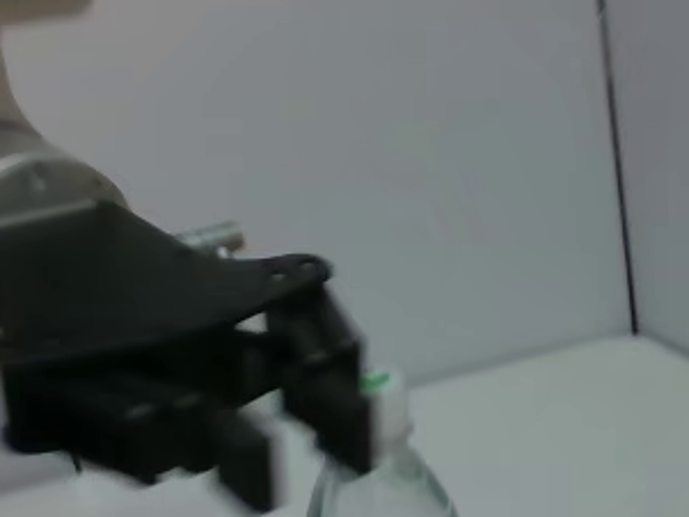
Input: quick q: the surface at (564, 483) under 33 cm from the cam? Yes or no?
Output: no
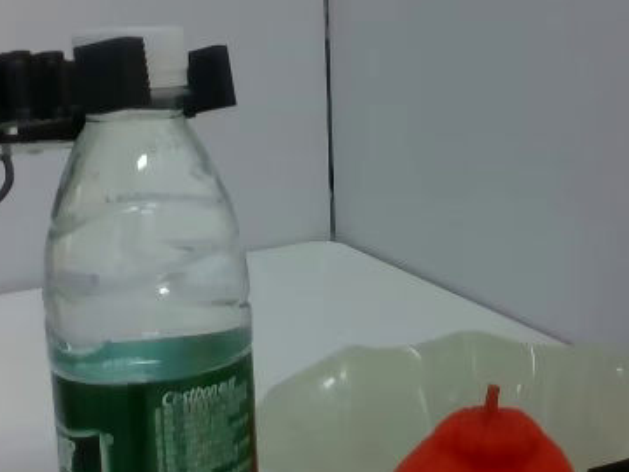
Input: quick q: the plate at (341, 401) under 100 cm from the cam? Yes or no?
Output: yes
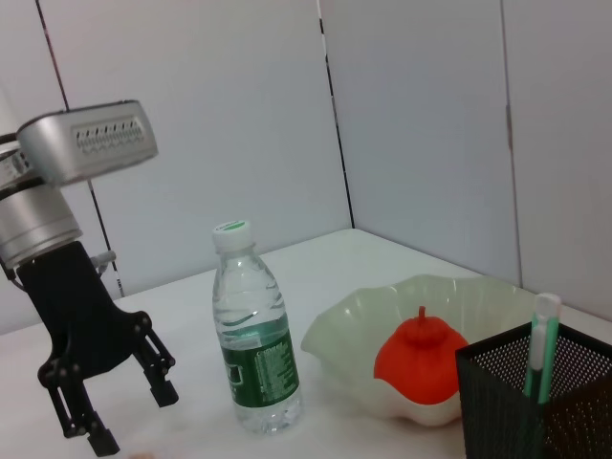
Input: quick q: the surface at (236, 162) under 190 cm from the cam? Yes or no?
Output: yes
